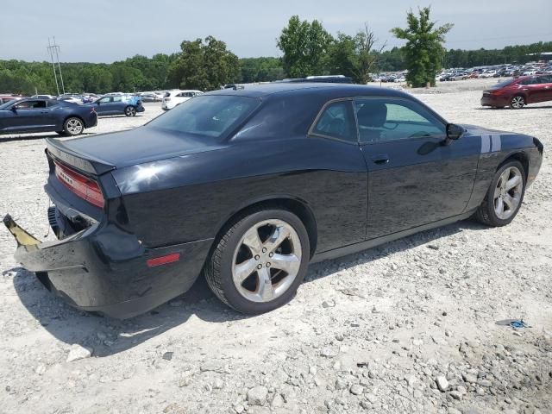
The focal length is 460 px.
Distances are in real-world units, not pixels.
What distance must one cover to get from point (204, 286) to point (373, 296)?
1.29 meters

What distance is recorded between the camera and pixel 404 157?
3719mm

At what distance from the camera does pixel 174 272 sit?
108 inches

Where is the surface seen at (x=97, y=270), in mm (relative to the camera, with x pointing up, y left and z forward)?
(-348, 977, 2531)

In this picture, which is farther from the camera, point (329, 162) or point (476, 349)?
point (329, 162)

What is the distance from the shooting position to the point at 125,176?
8.34 feet

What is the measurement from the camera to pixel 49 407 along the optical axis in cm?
235

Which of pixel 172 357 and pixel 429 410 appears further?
pixel 172 357

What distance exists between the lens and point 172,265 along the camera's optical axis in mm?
2707

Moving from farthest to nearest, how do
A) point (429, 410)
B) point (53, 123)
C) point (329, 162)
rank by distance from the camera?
point (53, 123) → point (329, 162) → point (429, 410)

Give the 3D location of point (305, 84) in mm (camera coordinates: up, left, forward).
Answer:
(1043, -253, 3918)

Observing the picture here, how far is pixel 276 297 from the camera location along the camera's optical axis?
321 cm

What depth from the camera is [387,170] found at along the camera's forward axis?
3604 mm

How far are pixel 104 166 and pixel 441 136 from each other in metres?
2.87

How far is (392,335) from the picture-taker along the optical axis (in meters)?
2.94

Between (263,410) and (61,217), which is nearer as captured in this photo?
(263,410)

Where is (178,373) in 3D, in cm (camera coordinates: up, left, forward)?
(-94, 55, 259)

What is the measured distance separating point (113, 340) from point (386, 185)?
2262 mm

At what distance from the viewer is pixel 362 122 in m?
3.59

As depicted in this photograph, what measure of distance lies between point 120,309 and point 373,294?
1.82m

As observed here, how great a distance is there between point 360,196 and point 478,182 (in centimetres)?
156

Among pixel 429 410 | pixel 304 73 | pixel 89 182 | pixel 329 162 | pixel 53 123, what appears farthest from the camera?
pixel 304 73

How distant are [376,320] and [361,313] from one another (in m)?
0.12
